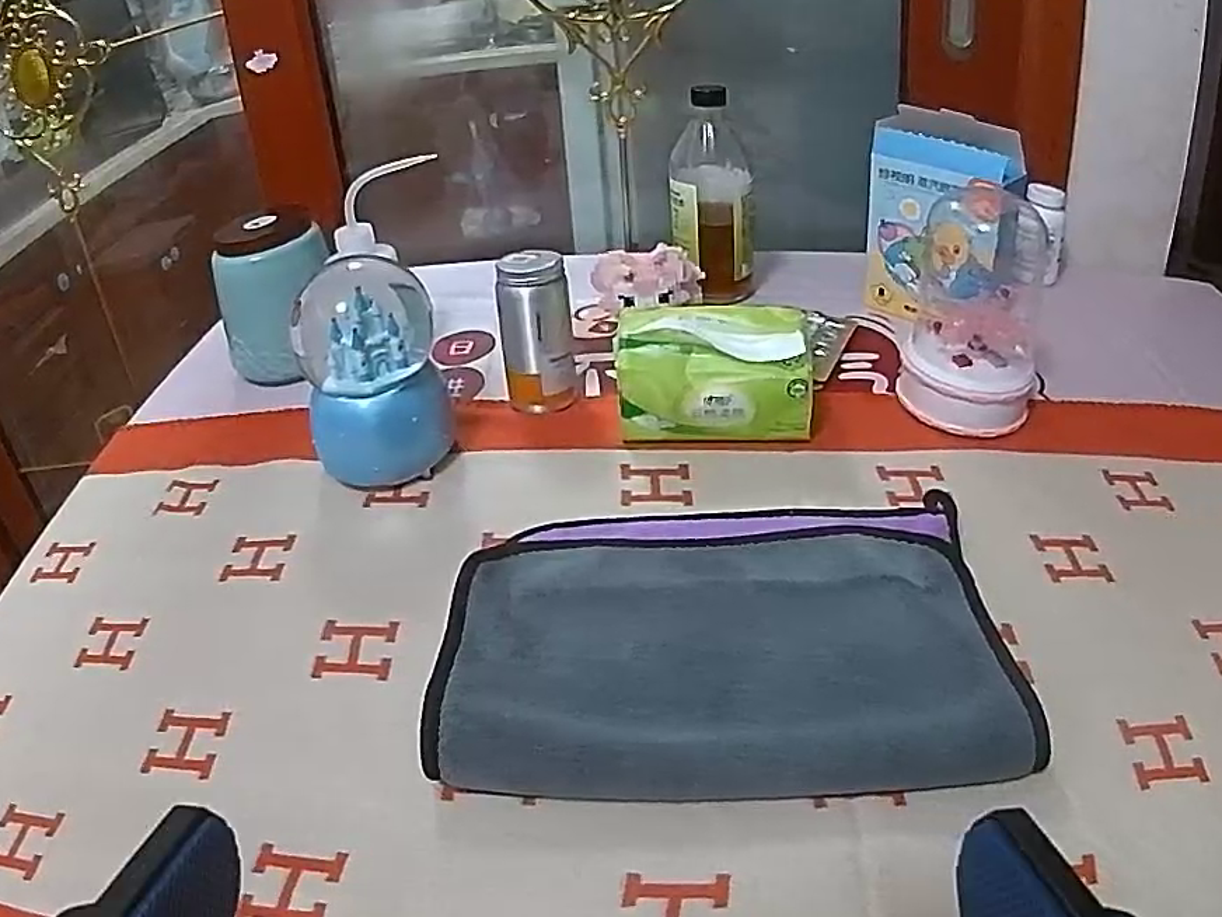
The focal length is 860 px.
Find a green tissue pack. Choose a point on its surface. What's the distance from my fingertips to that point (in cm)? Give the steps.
Where the fingertips would meet: pixel (587, 796), depth ≈ 13.1 cm
Green tissue pack: pixel (715, 373), depth ≈ 56.1 cm
Forward = object depth - fingertip depth = 56.1 - 13.1 = 43.0 cm
Right of the fingertips ≈ 8.4 cm
Down from the fingertips ≈ -16.7 cm
Distance = √(forward² + right² + down²) = √(43.0² + 8.4² + (-16.7)²) = 46.9 cm
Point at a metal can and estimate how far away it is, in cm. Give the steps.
Pixel: (536, 331)
Edges: (524, 251), (548, 409)
Apparent span = √((548 - 524)² + (409 - 251)²) = 160 px
Real span ≈ 12.0 cm
Depth = focal length · real span / apparent span = 860 · 12.0 / 160 = 64.5 cm
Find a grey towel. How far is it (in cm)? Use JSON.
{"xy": [729, 668], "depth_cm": 43.0}
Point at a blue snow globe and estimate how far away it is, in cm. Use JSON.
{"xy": [379, 387], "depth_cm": 54.6}
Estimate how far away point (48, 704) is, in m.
0.46
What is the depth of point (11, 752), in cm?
43.1
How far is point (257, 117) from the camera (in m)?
0.78
